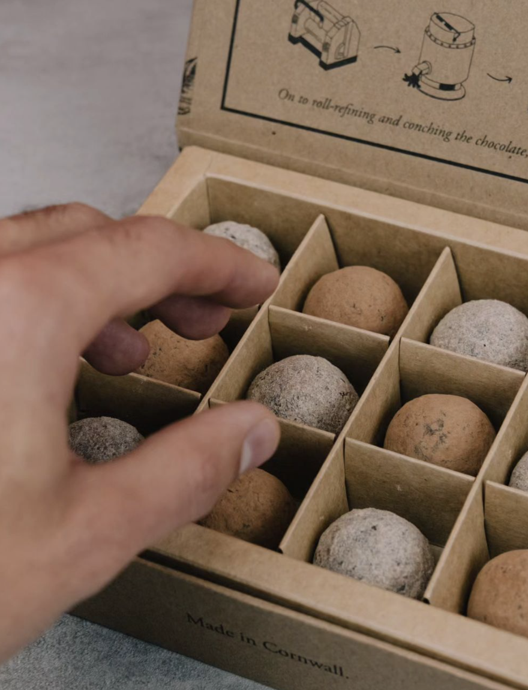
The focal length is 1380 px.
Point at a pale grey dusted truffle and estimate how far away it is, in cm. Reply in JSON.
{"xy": [378, 552], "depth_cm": 31.9}
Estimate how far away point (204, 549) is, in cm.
31.0
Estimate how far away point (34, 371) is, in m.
0.24
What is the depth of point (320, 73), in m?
0.40
